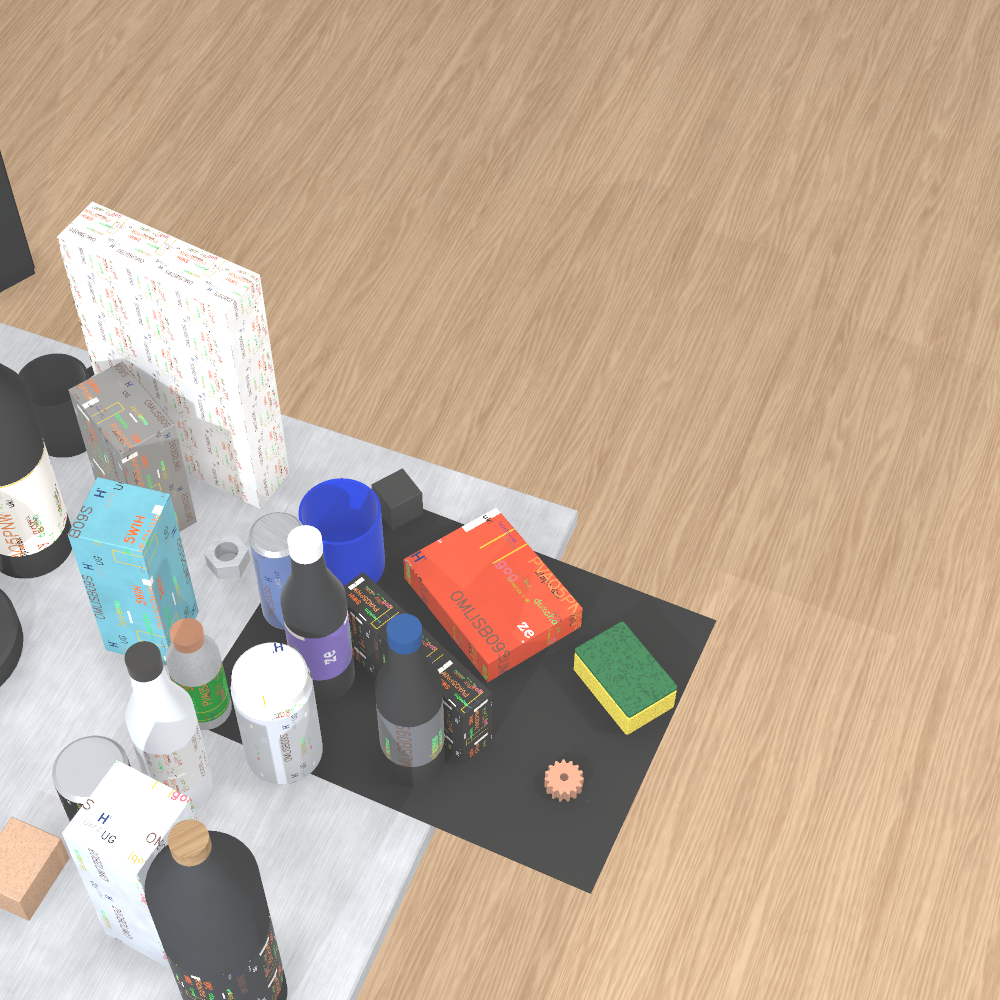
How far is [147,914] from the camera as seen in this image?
1.464 m

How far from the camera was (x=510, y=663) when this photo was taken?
1.730 meters

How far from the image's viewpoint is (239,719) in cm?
158.9

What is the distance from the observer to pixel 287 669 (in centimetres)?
156.8

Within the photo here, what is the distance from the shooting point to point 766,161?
3113 mm

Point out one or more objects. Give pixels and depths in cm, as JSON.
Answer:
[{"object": "box", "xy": [131, 437], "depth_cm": 170.2}]

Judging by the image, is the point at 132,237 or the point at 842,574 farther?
the point at 842,574

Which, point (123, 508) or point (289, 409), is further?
point (289, 409)

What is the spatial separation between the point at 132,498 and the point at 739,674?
1.135 metres

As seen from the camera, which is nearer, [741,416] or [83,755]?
[83,755]

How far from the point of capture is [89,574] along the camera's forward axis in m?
1.638

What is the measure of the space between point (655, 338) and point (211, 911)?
1.710m

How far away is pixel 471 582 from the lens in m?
1.757

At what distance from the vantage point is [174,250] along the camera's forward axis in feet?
5.425

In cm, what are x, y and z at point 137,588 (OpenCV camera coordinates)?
(-33.4, 8.2, 163.4)

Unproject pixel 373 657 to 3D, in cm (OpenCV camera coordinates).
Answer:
(-12.2, 15.1, 170.2)

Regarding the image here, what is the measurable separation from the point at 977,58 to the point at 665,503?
3.953ft

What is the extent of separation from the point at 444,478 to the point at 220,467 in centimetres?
23.5
